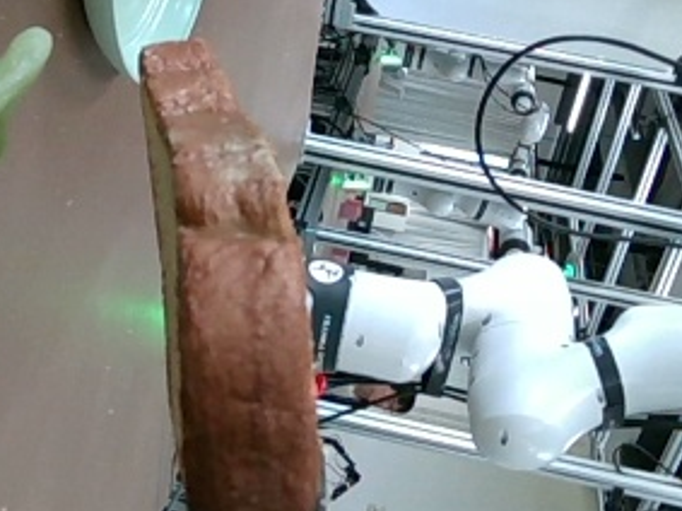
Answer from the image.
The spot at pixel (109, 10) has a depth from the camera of 43.7 cm.
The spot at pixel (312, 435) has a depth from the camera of 12.5 cm.
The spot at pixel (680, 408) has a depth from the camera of 102.2 cm.
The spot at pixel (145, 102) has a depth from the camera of 16.3 cm.
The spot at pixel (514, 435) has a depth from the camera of 98.2 cm.
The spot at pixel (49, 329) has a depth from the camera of 53.0 cm.
